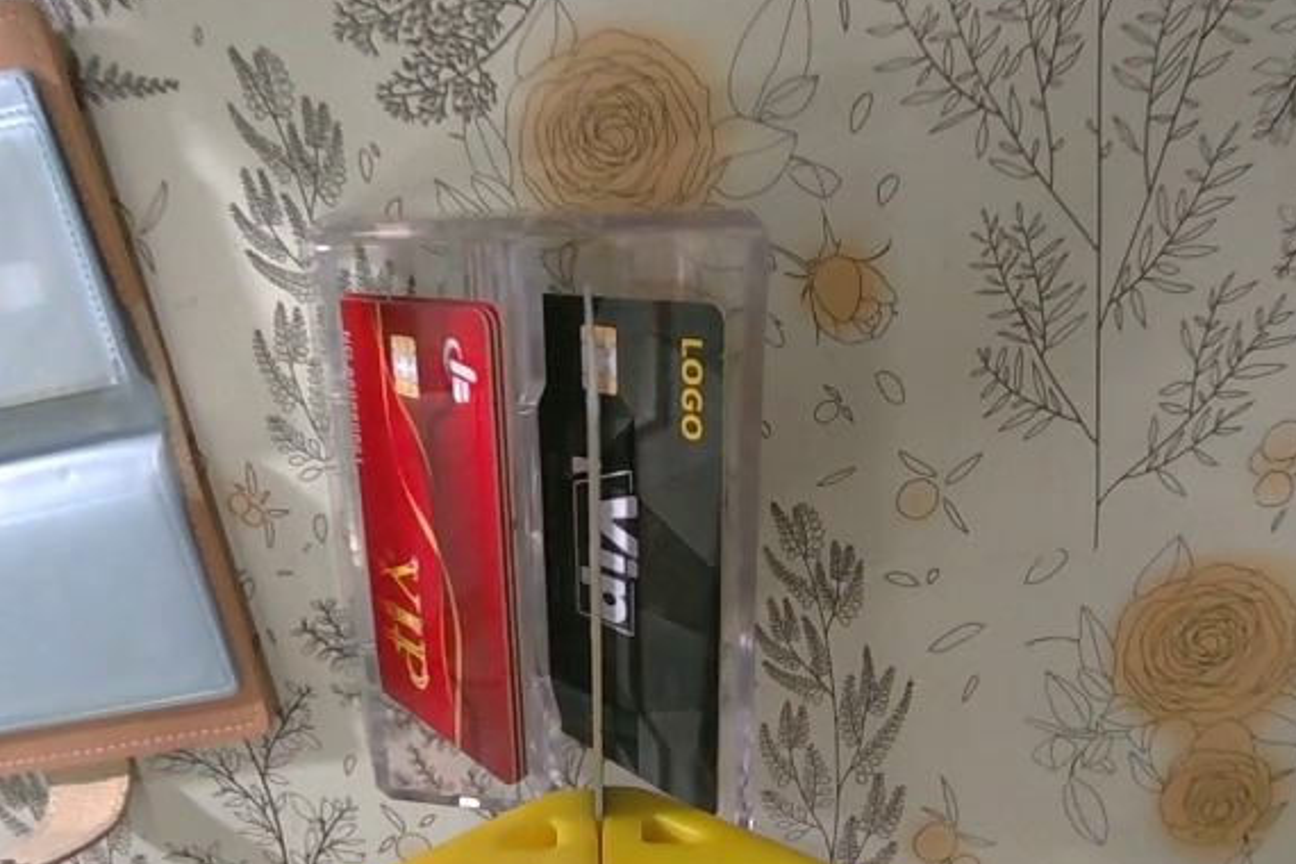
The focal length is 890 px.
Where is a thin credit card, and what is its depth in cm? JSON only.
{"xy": [426, 362], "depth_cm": 15.2}
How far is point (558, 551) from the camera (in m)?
0.149
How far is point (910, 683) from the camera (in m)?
0.205
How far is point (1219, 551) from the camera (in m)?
0.193
